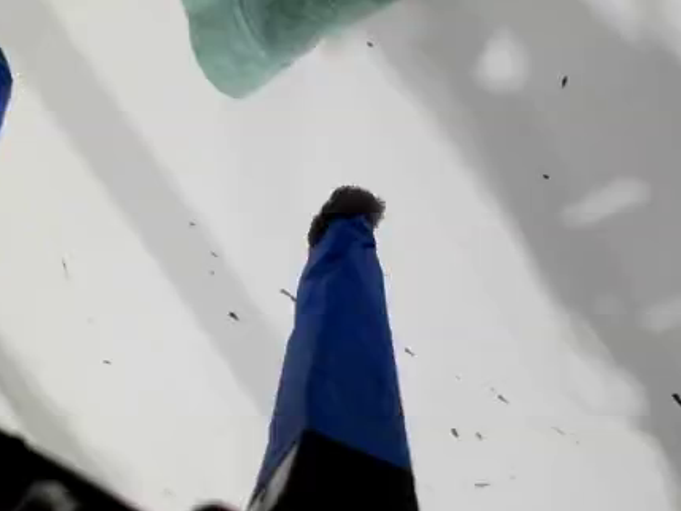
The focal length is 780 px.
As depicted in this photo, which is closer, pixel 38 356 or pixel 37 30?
pixel 37 30

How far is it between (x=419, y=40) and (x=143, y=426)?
231 millimetres

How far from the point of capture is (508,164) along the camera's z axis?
0.216 m

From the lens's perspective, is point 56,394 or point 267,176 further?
point 56,394

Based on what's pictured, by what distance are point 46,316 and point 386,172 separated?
0.187 m

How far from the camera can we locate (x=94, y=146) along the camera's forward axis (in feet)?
0.897

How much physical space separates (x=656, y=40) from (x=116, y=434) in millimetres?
291

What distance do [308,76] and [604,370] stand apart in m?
0.125

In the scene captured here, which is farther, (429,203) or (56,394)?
(56,394)

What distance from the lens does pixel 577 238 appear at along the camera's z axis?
0.719 feet

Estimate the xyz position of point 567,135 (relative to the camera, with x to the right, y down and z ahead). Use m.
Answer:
(0.059, -0.031, 0.205)

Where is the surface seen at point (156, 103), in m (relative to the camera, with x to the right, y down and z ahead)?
(-0.060, -0.049, 0.252)

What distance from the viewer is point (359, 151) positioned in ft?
0.761

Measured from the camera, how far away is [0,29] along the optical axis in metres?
0.262

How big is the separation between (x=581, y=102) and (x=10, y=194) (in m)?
0.220

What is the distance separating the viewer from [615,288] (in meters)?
0.223

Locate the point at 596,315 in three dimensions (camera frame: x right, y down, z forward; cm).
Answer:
(7.4, 1.7, 23.0)

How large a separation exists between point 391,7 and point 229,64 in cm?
5.3

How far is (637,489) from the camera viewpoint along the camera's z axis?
10.14 inches

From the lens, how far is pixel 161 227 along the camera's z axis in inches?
11.05

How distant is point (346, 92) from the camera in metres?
0.223
